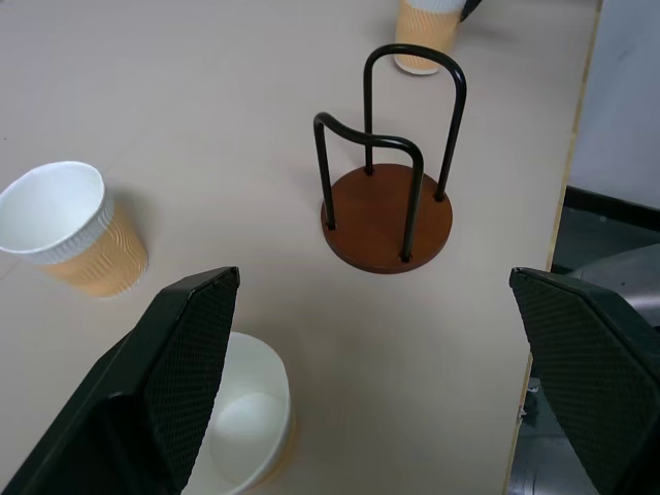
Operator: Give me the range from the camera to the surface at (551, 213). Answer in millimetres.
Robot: Around 329 mm.
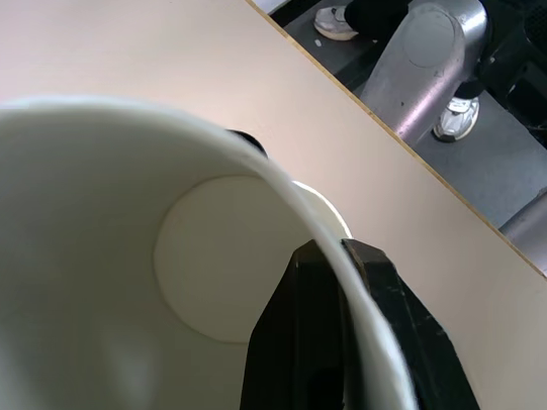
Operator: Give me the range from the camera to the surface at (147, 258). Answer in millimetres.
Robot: Around 124 mm.
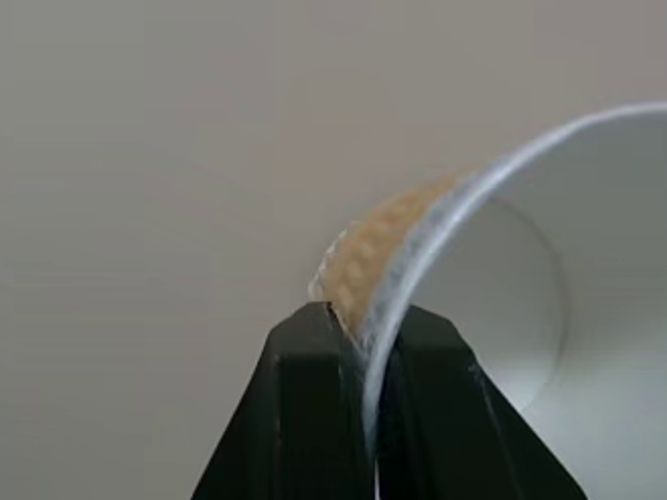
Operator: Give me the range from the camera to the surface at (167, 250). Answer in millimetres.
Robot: Around 172 mm.
